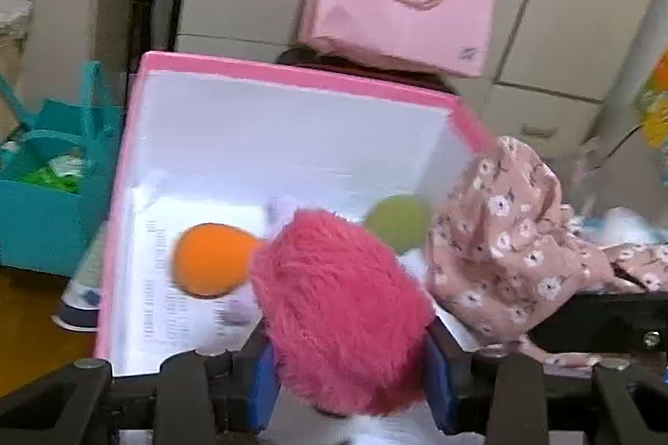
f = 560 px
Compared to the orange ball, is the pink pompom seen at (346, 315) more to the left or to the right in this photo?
right

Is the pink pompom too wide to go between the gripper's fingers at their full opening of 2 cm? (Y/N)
Y

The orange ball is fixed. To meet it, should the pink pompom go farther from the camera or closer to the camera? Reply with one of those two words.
farther

